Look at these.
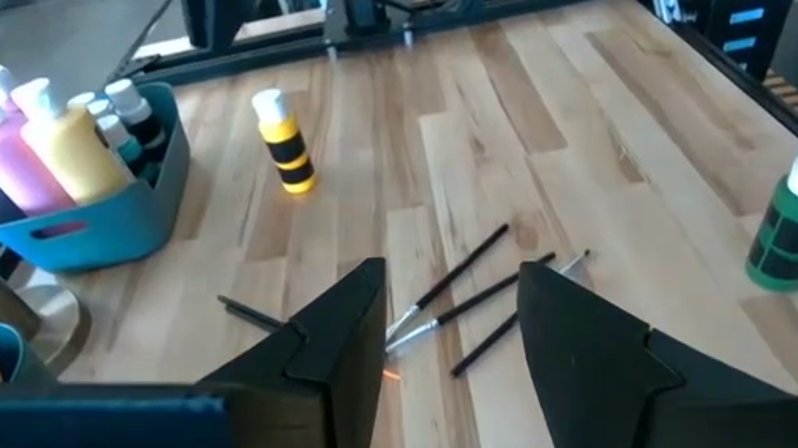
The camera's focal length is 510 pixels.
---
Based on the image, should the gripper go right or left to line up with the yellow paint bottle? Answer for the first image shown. Left
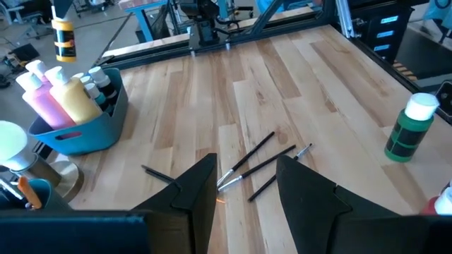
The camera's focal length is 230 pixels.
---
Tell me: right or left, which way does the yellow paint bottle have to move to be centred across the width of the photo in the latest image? Right
